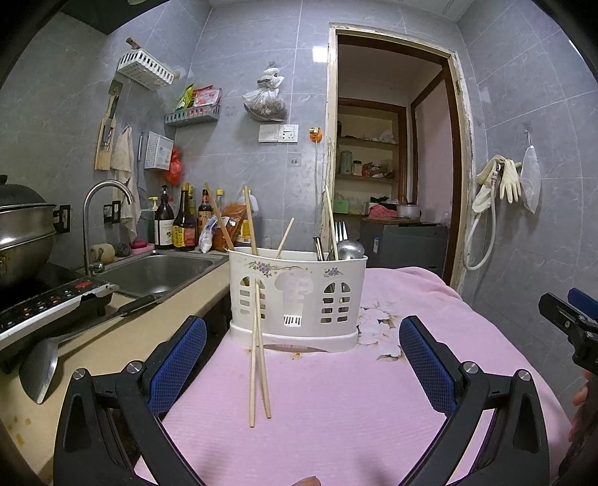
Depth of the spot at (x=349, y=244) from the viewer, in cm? 32.5 cm.
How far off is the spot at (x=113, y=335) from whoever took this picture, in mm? 239 mm.
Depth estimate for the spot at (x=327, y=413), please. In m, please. 0.183 m.
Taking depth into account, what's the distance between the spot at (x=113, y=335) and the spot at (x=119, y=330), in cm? 1.7 cm.
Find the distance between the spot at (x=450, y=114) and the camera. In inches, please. 35.6 in.
